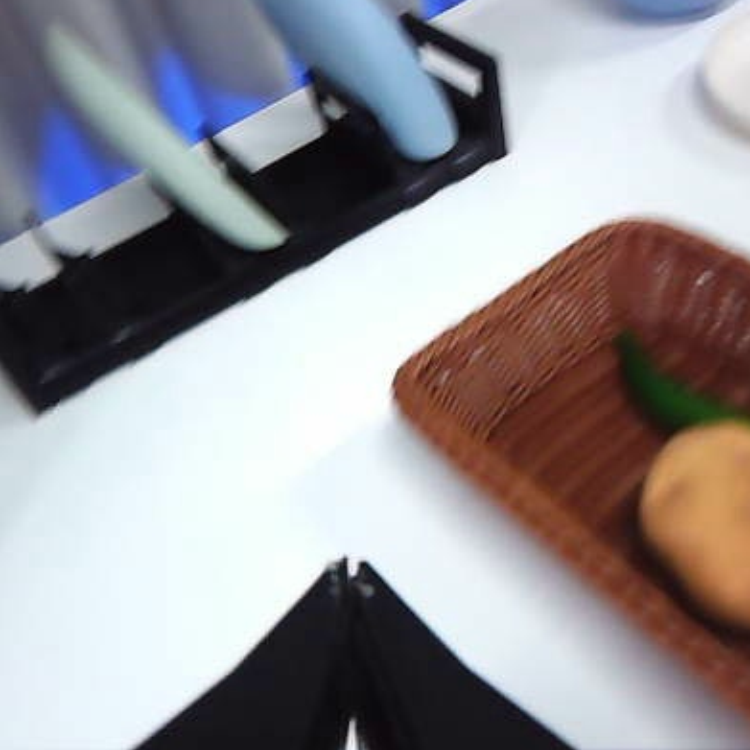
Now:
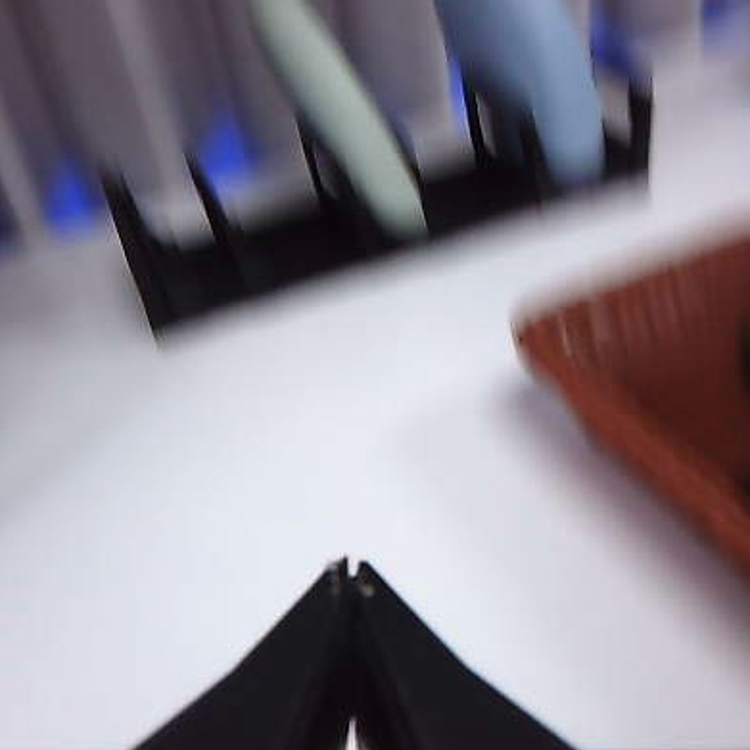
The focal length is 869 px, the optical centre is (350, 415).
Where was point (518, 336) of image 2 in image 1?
[394, 391]
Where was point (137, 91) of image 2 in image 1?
out of view
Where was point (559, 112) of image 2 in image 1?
[405, 99]
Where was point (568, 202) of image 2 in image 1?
[427, 177]
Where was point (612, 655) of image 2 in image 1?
hidden
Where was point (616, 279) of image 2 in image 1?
[485, 310]
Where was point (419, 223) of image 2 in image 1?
[284, 237]
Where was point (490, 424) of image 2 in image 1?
[387, 468]
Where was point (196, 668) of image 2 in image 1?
out of view
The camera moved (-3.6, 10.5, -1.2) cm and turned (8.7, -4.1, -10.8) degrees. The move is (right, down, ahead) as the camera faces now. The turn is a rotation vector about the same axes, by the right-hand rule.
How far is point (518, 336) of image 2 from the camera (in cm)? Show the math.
Same point in image 1: (394, 391)
Lens distortion: small
Without the rotation = (394, 391) rotated by (-8.7, 4.1, 10.8) degrees = (448, 538)
Parallax in y = 538 - 336 = 202 px
Pixels from centre = 538 - 415 = 123 px
Depth = (focal length * move down - pixels from centre * move ahead) / parallax = (869 * 10.5 - 123 * (-1.2)) / 202 = (9124.5 - (-147.6)) / 202 = 9272.1 / 202 = 45.9 cm
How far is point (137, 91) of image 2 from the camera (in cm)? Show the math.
Same point in image 1: out of view, so can't triangulate
Depth ≈ 72.6 cm
